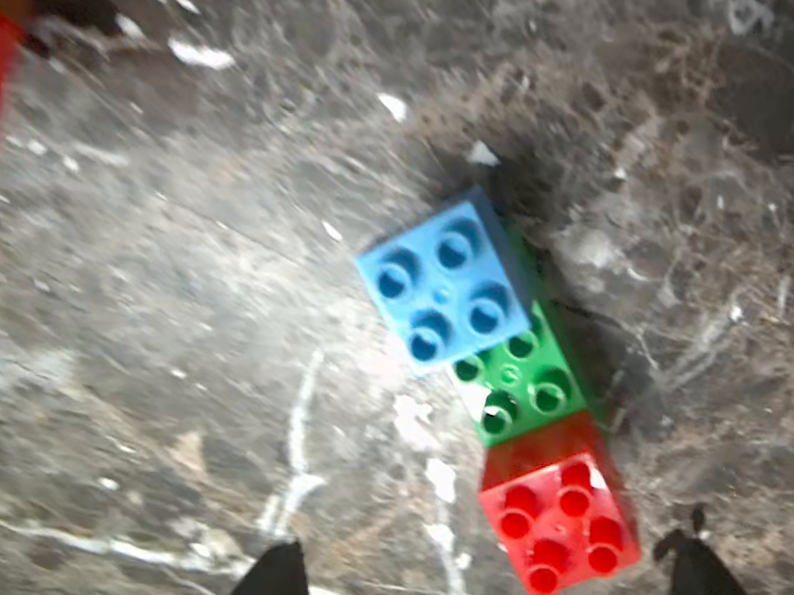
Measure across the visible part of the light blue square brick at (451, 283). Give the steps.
True size ≈ 3.2 cm
Edge pixels: (416, 225), (491, 348)
Apparent size = √((491 − 416)² + (348 − 225)²) = 144 px
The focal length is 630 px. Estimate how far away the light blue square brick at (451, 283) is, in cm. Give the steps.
Depth = focal length × true size / apparent size = 630 × 3.2 / 144 = 14.0 cm
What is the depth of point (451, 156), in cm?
18.0
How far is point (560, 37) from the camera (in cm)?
16.8
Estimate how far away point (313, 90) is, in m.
0.181
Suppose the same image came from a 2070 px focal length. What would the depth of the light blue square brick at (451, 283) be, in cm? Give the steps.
Depth = focal length × true size / apparent size = 2070 × 3.2 / 144 = 46.0 cm
